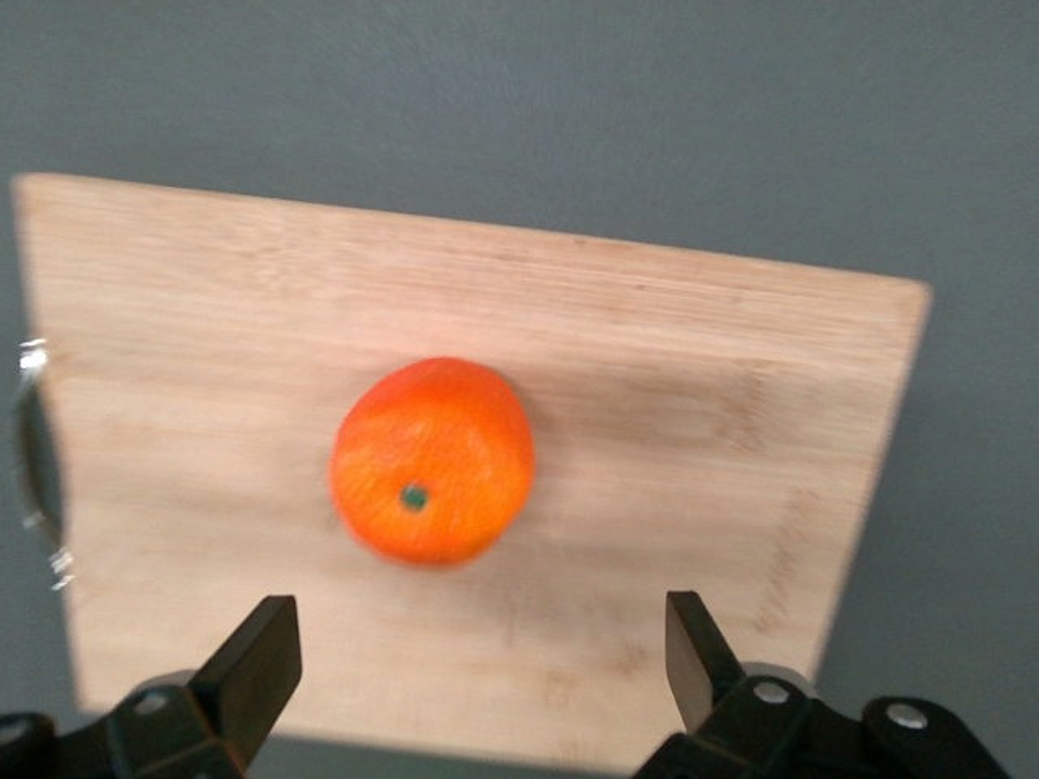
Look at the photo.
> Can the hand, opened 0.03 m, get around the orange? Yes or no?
no
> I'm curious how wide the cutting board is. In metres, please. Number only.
0.325
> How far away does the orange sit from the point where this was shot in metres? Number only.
0.188
